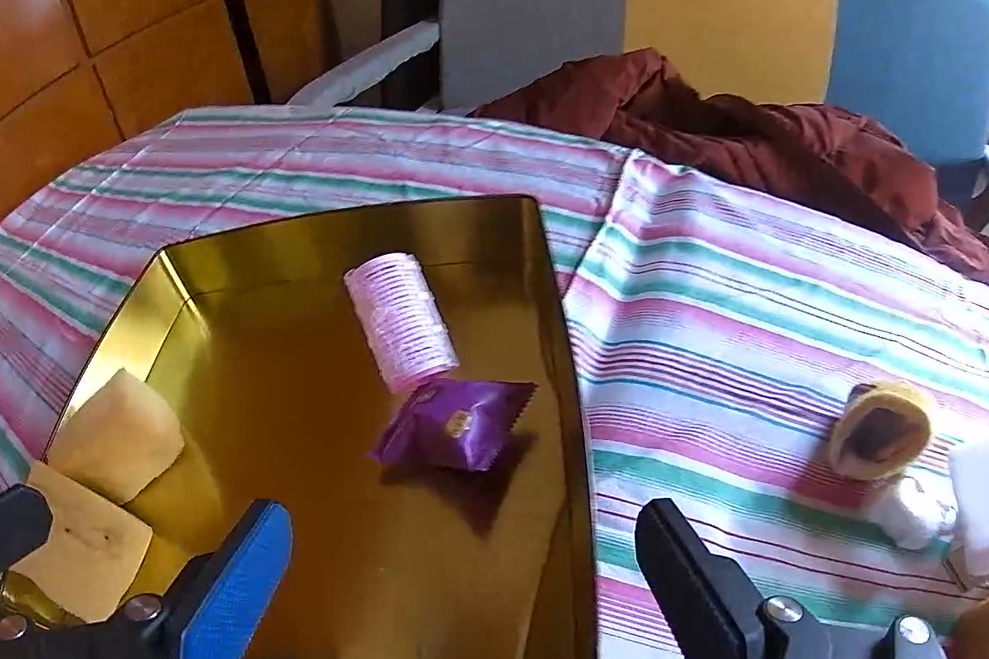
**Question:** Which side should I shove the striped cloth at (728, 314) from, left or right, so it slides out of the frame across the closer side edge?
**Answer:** left

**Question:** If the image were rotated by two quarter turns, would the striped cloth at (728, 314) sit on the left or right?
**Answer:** left

